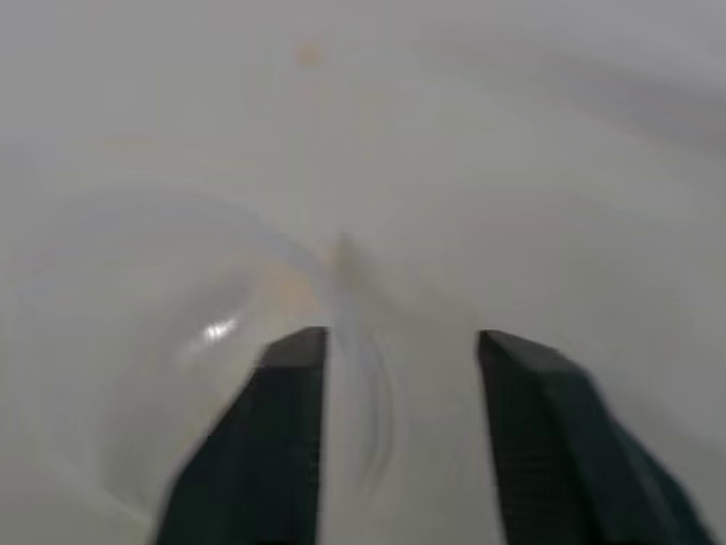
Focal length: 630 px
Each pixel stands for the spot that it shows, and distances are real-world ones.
| direct distance point column 609, row 425–point column 232, row 346 | 9.2 centimeters |
| point-to-point distance point column 268, row 319–point column 552, row 426 | 9.0 centimeters |
| distance camera to point column 531, row 360 | 8.2 centimeters |
| straight-line distance point column 183, row 510 to point column 371, row 268 | 10.4 centimeters |
| point column 371, row 268 observed depth | 16.4 centimeters |
| camera range to point column 552, row 426 | 6.9 centimeters |
| range to point column 609, row 425 | 6.9 centimeters |
